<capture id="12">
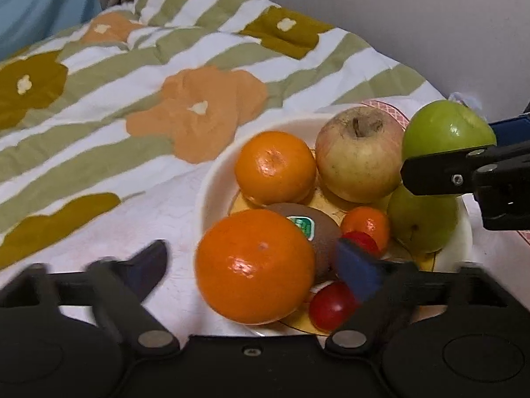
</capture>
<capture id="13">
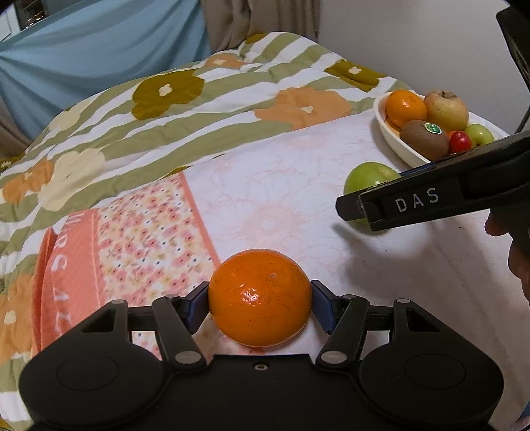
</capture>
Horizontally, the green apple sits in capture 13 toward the right.
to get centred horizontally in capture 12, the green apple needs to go left.
